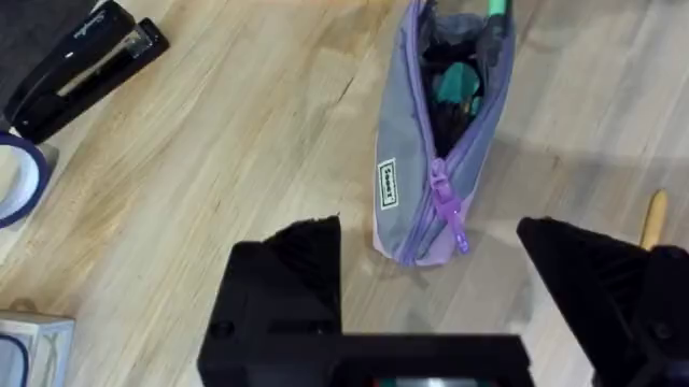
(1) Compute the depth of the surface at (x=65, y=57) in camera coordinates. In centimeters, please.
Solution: 37.9 centimeters
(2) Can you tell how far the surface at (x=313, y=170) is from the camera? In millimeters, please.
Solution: 386 millimeters
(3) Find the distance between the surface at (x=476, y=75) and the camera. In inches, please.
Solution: 13.8 inches
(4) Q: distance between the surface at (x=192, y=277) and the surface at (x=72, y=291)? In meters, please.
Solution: 0.125 meters
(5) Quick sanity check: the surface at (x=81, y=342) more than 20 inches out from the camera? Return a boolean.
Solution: false
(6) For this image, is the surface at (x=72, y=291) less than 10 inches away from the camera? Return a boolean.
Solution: false
